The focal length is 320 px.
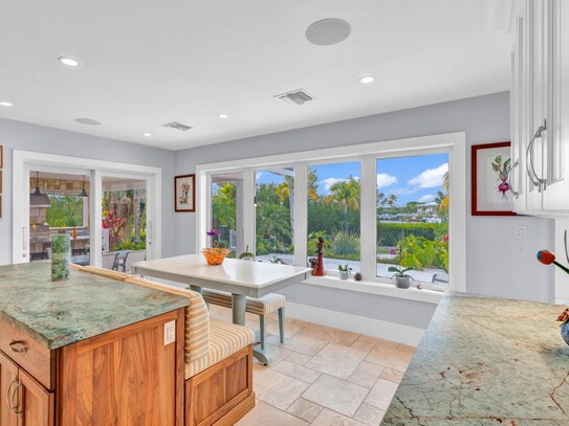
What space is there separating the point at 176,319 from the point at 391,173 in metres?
2.71

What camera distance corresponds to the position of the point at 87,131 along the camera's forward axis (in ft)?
12.6

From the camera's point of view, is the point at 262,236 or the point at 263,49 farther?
the point at 262,236

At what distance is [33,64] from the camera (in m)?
2.08

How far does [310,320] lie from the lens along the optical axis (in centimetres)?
381

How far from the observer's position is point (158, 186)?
491 cm

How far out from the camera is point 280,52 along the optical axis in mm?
2035

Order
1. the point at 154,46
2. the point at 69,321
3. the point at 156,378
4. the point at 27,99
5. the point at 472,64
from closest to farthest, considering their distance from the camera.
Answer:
1. the point at 69,321
2. the point at 156,378
3. the point at 154,46
4. the point at 472,64
5. the point at 27,99

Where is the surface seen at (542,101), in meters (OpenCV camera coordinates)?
(0.67, -0.29, 0.86)

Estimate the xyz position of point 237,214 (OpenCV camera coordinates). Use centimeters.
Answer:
(-71, 1, 467)

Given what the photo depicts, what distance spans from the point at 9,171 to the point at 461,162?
14.9 feet

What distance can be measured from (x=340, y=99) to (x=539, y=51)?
2097 mm

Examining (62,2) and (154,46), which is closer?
(62,2)

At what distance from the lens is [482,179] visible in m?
2.86

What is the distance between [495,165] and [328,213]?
1675mm

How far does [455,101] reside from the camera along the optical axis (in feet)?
9.79

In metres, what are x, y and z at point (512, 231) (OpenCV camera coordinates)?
(1.90, 0.16, 2.77)

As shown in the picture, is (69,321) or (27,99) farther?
(27,99)

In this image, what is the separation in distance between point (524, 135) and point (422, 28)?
0.99m

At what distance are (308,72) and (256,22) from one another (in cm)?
71

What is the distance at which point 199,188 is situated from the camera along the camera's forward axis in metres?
4.85

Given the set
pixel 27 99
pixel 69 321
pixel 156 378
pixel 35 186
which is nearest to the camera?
pixel 69 321

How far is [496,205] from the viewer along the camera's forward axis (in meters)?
2.81
